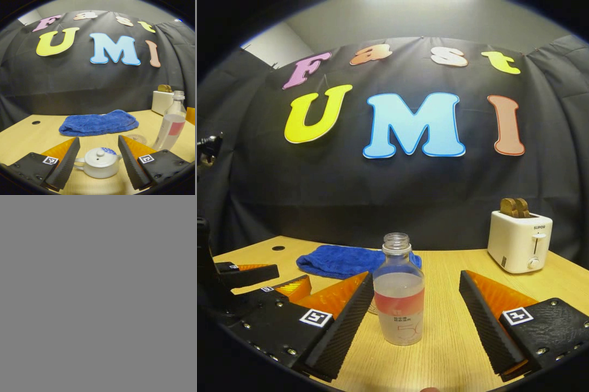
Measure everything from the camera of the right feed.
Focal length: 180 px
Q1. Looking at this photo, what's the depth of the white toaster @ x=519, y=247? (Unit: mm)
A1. 313 millimeters

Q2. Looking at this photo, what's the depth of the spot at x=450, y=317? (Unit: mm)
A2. 225 millimeters

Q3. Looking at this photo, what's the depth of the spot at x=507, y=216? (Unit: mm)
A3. 382 millimeters

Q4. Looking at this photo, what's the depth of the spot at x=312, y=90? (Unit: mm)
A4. 648 millimeters

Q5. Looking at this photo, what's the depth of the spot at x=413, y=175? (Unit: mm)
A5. 587 millimeters

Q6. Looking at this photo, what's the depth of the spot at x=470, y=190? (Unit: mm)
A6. 553 millimeters

